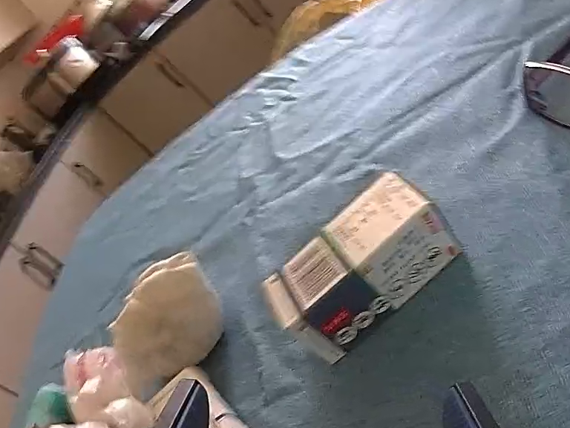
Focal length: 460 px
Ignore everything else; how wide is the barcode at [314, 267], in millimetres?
23
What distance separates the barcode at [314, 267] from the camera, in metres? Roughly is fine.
0.19
